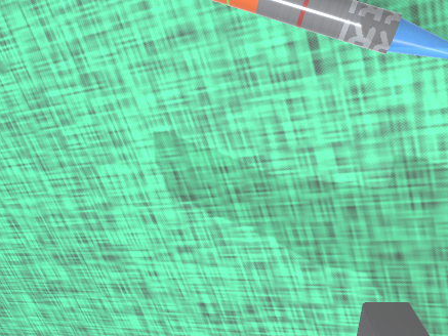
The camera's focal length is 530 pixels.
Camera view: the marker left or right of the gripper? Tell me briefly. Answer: From what I can see, right.
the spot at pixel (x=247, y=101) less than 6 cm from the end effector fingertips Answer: No.
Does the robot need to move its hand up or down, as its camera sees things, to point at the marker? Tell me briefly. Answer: In the picture, up.
